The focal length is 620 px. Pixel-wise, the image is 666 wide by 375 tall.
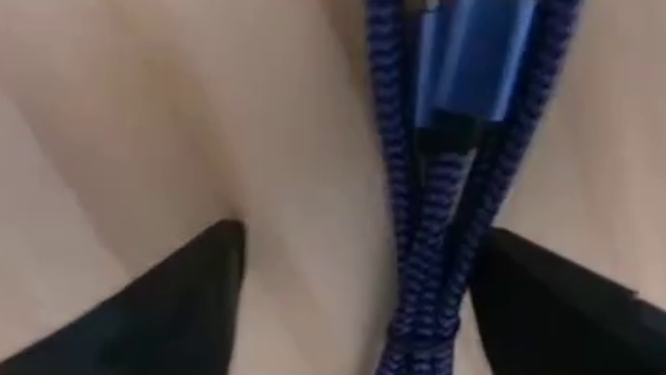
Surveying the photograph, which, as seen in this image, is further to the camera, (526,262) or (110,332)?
(526,262)

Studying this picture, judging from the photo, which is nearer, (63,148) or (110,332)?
(110,332)

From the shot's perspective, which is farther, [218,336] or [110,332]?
[218,336]

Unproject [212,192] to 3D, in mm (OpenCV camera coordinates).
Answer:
(-18, 1, 93)

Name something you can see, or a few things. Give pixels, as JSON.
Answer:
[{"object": "blue-purple braided USB-C cable", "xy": [458, 78]}]

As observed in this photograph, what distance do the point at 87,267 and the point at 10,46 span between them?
3.7cm

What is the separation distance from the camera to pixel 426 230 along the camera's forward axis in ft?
0.295

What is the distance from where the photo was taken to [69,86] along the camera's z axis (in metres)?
0.083

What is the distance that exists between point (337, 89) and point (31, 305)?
6.2cm

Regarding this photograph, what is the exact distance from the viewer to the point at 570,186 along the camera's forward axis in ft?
0.322

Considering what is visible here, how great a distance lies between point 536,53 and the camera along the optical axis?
0.255 ft

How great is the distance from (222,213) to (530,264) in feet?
0.151

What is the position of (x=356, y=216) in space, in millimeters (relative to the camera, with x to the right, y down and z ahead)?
(4, 4, 98)

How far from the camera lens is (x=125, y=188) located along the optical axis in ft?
0.301

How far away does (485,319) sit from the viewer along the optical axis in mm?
101

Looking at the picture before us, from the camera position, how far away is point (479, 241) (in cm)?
9.4

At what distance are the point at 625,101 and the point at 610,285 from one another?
0.091 feet

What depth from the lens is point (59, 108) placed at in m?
0.085
